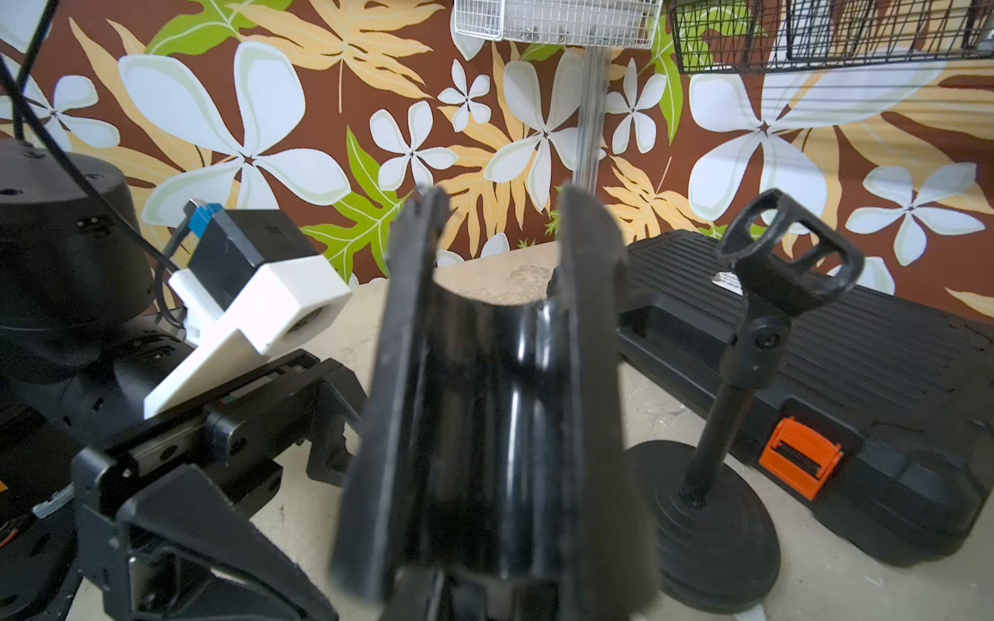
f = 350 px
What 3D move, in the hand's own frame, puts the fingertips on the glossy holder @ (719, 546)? 143 millimetres right / 139 millimetres down / 75 millimetres forward
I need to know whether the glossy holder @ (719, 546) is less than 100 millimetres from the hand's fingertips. No
